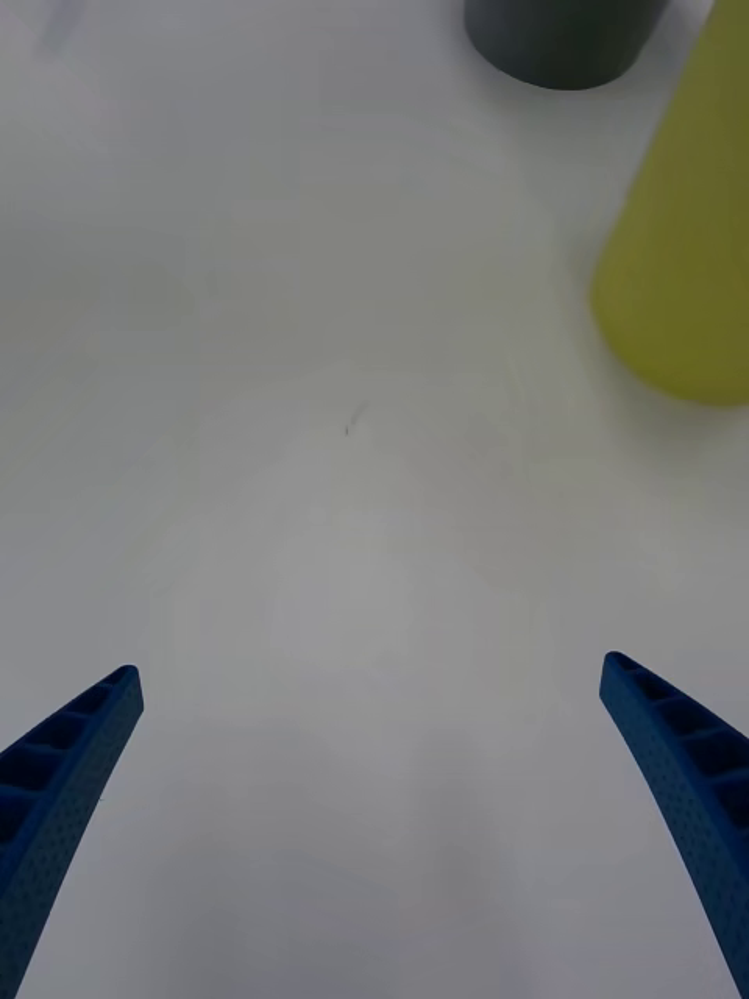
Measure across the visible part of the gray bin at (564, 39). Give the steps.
Physical size: about 13.6 cm
Edge pixels: (473, 45), (645, 45)
Size in pixels = 645 - 473 = 172 px
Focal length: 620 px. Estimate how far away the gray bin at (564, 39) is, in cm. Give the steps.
Distance from the camera = focal length * physical size / size in pixels = 620 * 13.6 / 172 = 49.0 cm
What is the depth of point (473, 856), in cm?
31.8
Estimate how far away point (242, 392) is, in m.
0.391
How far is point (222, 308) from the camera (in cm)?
40.9
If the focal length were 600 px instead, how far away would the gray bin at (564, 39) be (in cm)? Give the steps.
Distance from the camera = focal length * physical size / size in pixels = 600 * 13.6 / 172 = 47.4 cm
